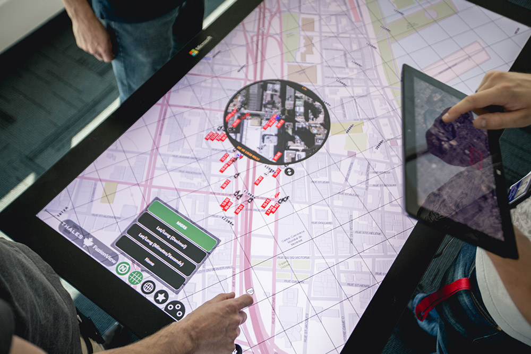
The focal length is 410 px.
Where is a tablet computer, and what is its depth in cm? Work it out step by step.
Pixel: (453, 168)
Opposite edges: (405, 64), (493, 252)
Size in pixels = sqrt((493 - 405)^2 + (252 - 64)^2) = 208 px
Real size: about 31.0 cm
Depth = focal length * real size / size in pixels = 410 * 31.0 / 208 = 61.1 cm
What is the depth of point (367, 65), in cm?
76.6
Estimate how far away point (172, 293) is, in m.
0.580
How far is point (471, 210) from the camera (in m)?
0.586
